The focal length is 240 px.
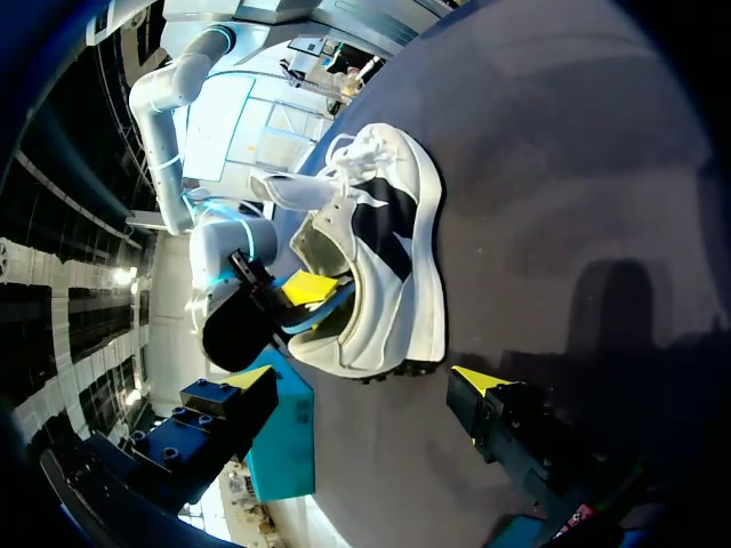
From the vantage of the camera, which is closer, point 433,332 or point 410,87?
point 433,332

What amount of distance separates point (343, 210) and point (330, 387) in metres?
0.30

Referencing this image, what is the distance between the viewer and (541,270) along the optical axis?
131 millimetres

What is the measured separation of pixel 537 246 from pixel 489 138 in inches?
4.32

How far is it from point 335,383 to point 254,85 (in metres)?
2.44

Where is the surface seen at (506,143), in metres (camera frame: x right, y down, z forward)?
(0.122, -0.116, 0.154)

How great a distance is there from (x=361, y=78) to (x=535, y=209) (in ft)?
8.38

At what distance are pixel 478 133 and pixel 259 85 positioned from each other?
12.266 feet

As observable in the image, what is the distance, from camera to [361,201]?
19.1 cm

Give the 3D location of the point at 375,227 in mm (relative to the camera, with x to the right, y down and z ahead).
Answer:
(9, -40, 186)

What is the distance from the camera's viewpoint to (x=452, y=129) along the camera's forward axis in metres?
0.21

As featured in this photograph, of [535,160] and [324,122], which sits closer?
[535,160]

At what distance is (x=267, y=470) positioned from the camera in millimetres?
352

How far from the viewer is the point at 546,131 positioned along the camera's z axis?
120 mm

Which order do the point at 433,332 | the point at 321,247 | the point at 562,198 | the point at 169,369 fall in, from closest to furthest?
1. the point at 562,198
2. the point at 433,332
3. the point at 321,247
4. the point at 169,369

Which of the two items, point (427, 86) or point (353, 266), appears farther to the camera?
point (427, 86)

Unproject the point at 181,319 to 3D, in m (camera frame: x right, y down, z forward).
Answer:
(-5.206, 1.129, 5.407)

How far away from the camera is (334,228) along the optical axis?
0.17 metres

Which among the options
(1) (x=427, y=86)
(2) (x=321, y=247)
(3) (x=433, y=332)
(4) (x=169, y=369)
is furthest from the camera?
(4) (x=169, y=369)

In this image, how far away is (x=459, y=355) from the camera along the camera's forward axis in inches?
7.17

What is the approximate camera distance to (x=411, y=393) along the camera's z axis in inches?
8.69

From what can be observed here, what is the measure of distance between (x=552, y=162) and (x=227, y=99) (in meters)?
2.41

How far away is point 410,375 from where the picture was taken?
0.23 meters
